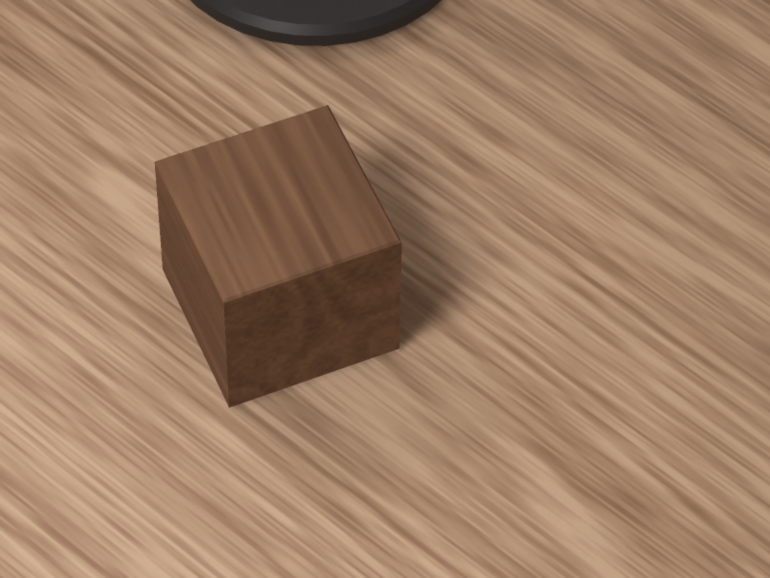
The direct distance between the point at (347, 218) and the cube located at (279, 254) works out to 1.9cm.
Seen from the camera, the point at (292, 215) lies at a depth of 75.9cm.
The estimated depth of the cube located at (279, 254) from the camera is 75.3cm.
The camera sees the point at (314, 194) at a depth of 76.3cm.
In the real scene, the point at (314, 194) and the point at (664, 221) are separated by 9.9cm, point to point.
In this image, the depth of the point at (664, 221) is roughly 81.4cm.
